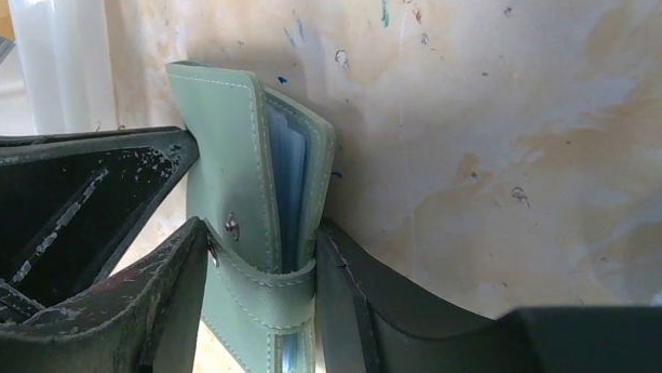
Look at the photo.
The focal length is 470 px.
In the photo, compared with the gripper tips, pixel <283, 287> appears lower.
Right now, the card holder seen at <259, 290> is 2.2 centimeters from the gripper tips.
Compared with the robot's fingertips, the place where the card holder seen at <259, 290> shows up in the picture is lower.
